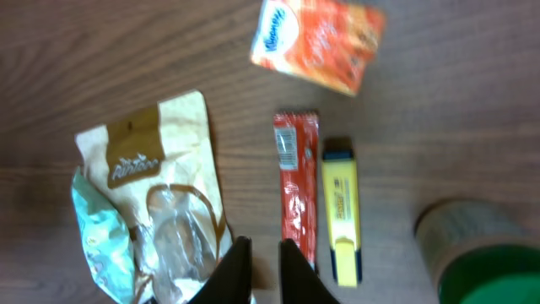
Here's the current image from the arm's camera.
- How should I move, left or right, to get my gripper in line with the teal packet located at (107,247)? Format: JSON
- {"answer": "left"}
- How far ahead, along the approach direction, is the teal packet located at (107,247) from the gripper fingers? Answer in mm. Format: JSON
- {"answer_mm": 114}
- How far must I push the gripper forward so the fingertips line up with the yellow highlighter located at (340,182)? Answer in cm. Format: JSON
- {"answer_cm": 10.6}
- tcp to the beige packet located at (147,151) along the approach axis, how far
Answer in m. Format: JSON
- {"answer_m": 0.148}
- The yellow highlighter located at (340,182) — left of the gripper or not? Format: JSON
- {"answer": false}
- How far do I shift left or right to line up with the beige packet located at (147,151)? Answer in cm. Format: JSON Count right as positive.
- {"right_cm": -10.8}
